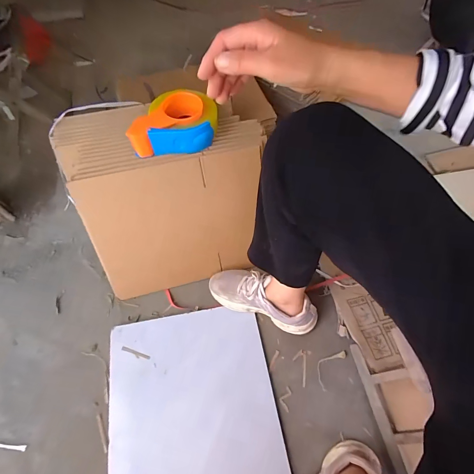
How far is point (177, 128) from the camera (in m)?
0.531
